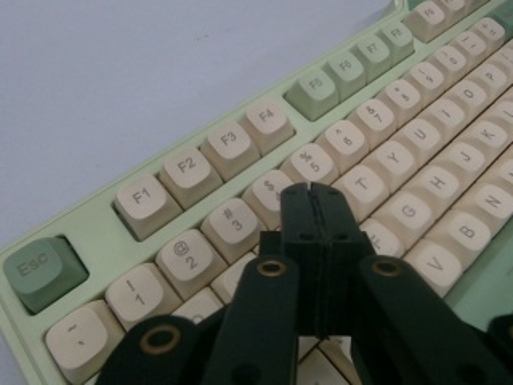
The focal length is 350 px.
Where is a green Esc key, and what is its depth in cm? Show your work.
Pixel: (44, 270)
Edges: (27, 246), (60, 295)
Span in the image = √((60 − 27)² + (295 − 246)²) = 59 px
True span ≈ 1.8 cm
Depth = focal length × true span / span in the image = 350 × 1.8 / 59 = 10.7 cm
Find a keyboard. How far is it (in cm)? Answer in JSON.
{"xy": [446, 117], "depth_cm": 15.3}
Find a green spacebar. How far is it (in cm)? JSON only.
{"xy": [486, 295], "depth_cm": 11.4}
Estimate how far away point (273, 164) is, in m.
0.140
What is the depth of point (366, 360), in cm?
6.8
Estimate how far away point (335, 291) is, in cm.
7.6
